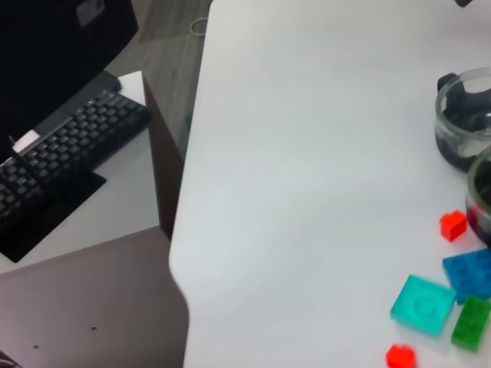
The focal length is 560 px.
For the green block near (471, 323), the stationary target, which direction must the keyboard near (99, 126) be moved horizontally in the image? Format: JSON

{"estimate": "right"}

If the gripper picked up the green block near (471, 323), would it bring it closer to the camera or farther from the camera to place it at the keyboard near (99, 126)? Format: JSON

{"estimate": "farther"}

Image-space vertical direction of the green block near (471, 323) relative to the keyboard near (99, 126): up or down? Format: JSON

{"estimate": "down"}

